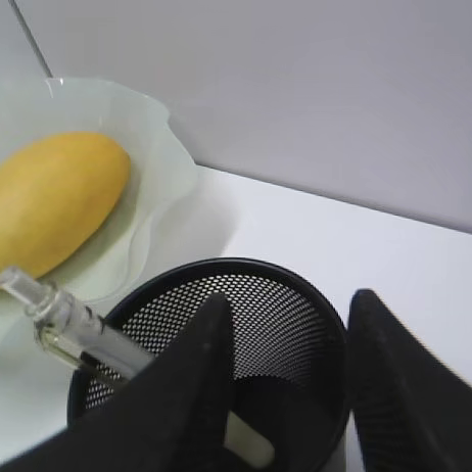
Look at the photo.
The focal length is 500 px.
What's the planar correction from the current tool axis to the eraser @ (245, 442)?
It's 1.6 cm to the left and 6.9 cm down in the gripper's frame.
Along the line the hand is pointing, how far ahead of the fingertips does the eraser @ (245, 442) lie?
3.1 cm from the fingertips.
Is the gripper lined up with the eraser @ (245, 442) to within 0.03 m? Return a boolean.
False
